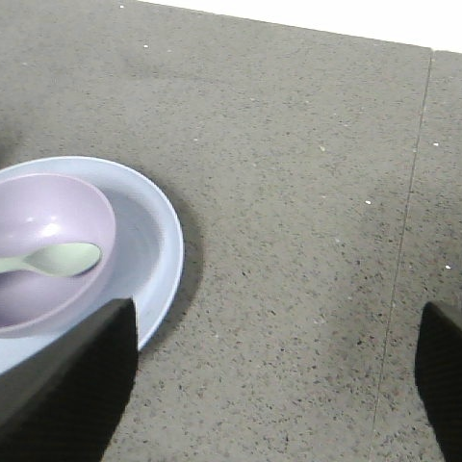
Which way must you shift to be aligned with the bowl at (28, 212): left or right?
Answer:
left
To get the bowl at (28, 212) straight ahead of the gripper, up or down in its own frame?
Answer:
down
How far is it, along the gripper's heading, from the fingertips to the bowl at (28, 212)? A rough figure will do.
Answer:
about 0.28 metres
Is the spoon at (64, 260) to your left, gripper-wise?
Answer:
yep
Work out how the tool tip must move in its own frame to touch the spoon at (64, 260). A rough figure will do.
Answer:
left 0.17 metres, down 0.10 metres, forward 0.24 metres
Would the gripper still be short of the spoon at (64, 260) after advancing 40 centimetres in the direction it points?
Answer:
nope
